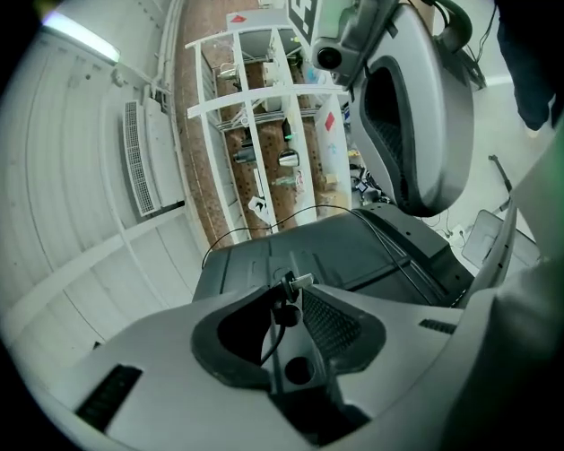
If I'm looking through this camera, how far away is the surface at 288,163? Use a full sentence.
The surface at 288,163 is at a depth of 131.0 cm.

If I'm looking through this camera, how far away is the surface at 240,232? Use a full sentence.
The surface at 240,232 is at a depth of 158.7 cm.

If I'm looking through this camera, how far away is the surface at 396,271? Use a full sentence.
The surface at 396,271 is at a depth of 22.3 cm.

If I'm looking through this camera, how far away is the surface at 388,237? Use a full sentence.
The surface at 388,237 is at a depth of 29.3 cm.

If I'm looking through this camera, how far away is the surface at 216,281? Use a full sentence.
The surface at 216,281 is at a depth of 33.9 cm.

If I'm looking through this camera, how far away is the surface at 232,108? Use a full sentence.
The surface at 232,108 is at a depth of 144.2 cm.

